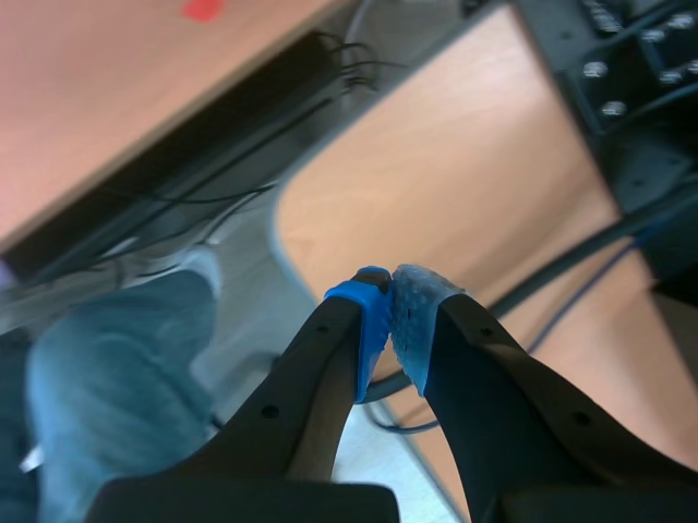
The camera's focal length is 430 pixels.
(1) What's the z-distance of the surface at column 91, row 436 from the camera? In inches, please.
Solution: Approximately 20.9 inches.
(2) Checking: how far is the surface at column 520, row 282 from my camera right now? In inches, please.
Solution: About 13.2 inches.
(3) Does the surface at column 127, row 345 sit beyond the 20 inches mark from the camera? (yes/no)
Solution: yes
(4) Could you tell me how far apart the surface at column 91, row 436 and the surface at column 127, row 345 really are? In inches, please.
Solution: About 5.3 inches, straight-line.
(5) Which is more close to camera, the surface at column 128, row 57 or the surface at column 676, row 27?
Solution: The surface at column 676, row 27, by the look of it.
